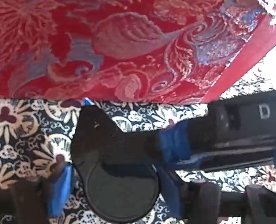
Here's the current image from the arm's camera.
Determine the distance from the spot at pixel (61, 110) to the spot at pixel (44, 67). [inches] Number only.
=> 1.6
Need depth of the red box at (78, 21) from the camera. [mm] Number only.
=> 117
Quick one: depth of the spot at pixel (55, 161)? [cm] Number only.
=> 15.2
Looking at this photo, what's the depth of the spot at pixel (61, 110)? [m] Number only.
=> 0.173
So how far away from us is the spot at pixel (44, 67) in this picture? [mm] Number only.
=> 140
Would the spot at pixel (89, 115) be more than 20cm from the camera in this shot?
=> No.
